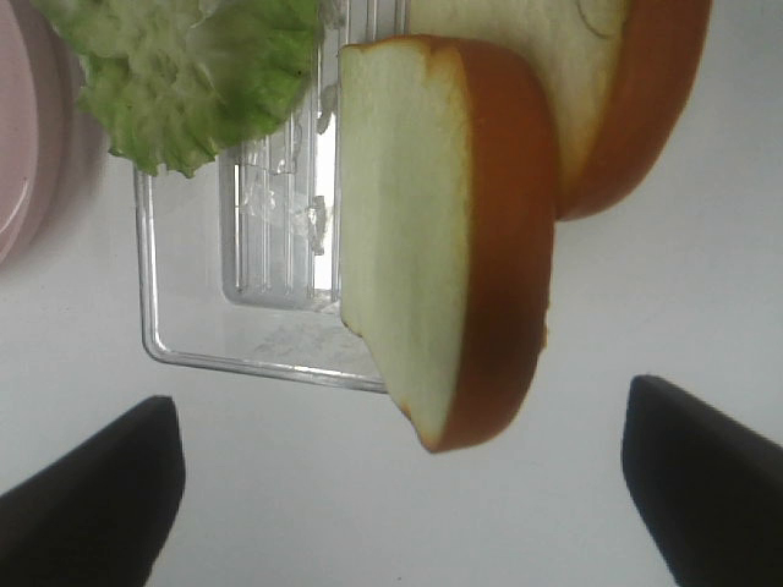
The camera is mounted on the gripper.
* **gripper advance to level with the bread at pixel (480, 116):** 2.4cm.
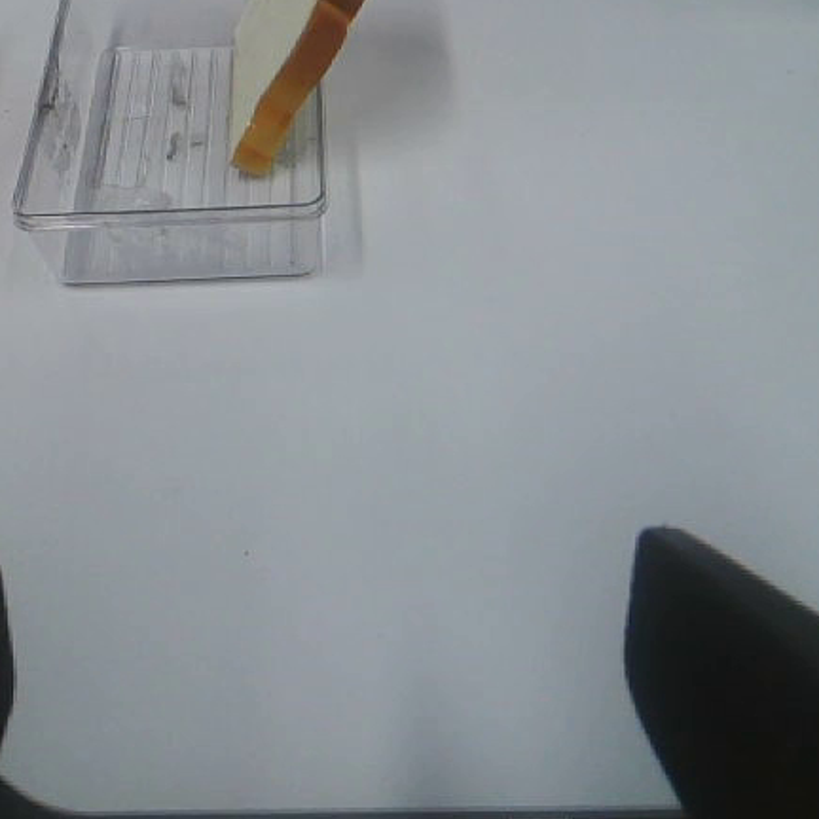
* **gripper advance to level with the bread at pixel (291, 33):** 34.1cm.
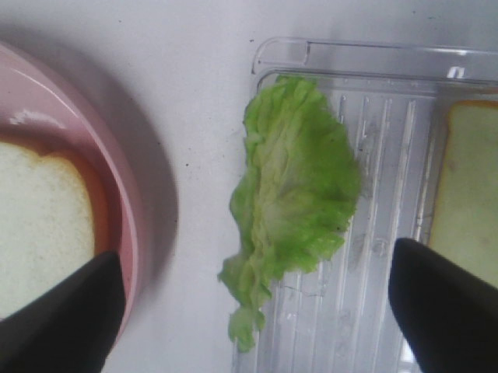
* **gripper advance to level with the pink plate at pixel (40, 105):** 10.8cm.
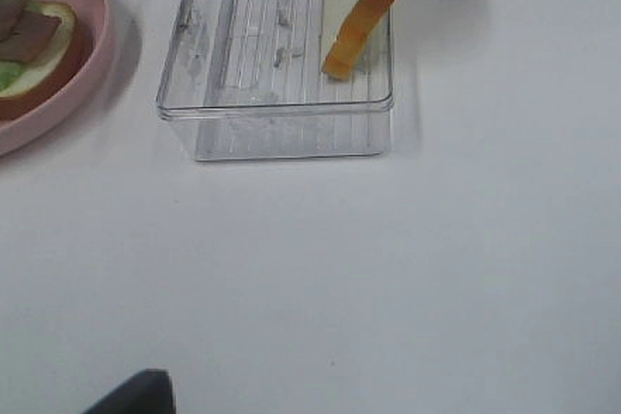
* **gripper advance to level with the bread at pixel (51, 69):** 35.5cm.
